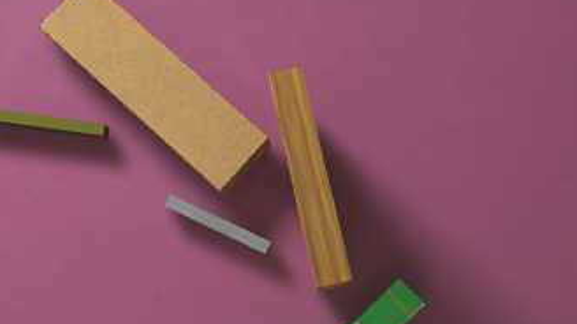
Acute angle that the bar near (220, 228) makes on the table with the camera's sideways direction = 25°
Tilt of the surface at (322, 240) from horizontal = 0°
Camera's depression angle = 81°
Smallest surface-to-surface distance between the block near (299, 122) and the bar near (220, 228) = 2.4 centimetres
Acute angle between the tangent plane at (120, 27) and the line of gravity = 90°
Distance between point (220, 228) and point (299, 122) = 13.9 centimetres
